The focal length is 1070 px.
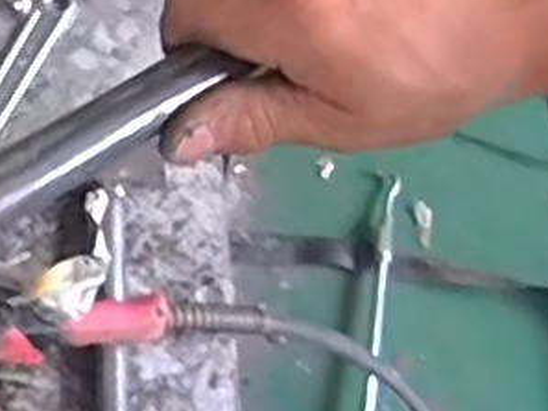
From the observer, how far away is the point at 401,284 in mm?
1540

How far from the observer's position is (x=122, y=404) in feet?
2.906

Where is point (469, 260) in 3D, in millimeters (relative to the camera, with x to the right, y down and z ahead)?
(280, 80, 1580)

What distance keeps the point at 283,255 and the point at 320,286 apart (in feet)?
0.227

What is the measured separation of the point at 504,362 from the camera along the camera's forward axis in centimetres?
149.3

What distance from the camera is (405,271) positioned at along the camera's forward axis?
1.565 meters

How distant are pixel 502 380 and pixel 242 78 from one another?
1195 mm

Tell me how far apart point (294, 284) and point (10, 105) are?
24.90 inches

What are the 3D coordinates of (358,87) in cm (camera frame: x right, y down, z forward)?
(2.6, -3.7, 34.0)

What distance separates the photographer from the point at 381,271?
1.555 metres

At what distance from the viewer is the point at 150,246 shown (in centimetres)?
97.6

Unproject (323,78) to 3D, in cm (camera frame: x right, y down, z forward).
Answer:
(1.6, -4.0, 34.2)

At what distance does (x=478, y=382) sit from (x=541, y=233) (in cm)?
26.6

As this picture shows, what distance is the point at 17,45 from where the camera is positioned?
1049mm

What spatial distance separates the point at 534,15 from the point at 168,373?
0.635 m

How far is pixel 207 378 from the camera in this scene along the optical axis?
927mm

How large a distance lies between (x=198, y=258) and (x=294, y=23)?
2.136 feet

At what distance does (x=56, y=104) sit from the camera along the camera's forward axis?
3.421 feet
